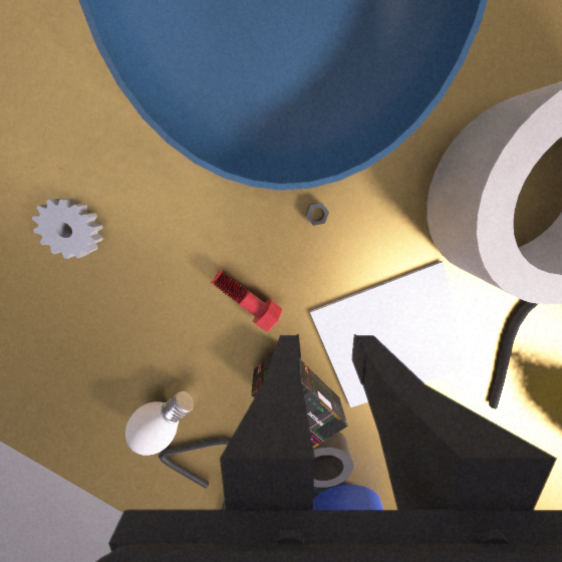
Camera-to-tile at 398,323 range? No need to be exact.
208 mm
The bolt at 249,301 — depth? No need to be exact.
185 mm
The box at 316,401 — depth? No need to be exact.
198 mm
How far from the camera would you say the spot at 44,60 is? No need to be exact.
148 mm
How far from the camera would you say the nut at 323,216 is? No need to be exact.
176 mm
What distance separates the spot at 340,23 from the tile at 398,323? No need to be exact.
185 mm
does the gear at 58,230 exceed 300 mm in distance from the camera
Return a boolean.
false
please estimate depth for the bulb at 157,424
No need to be exact.
203 mm
